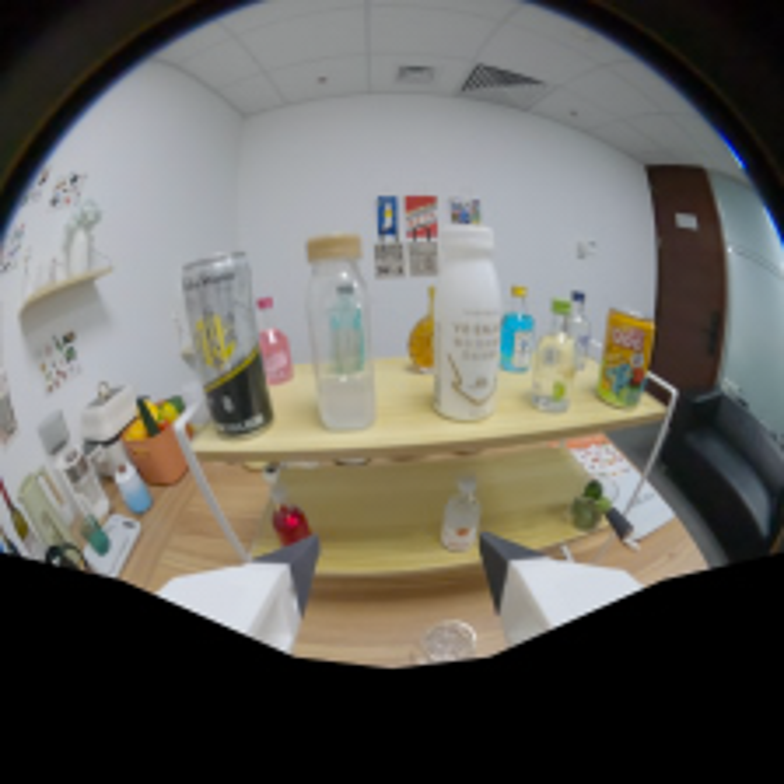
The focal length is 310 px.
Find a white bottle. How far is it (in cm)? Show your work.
Pixel: (467, 323)
Edges: (435, 322), (498, 322)
Size in pixels = 498 - 435 = 63 px
Real size ≈ 4.6 cm
Distance from the camera = focal length · real size / size in pixels = 310 · 4.6 / 63 = 22.6 cm
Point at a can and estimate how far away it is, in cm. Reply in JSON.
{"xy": [225, 344], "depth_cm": 19.4}
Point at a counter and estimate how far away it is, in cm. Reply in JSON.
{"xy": [194, 509], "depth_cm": 55.5}
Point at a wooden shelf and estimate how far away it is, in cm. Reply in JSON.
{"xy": [393, 432], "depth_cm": 23.2}
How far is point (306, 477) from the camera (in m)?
0.441
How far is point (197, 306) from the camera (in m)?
0.177
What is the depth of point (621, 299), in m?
1.999
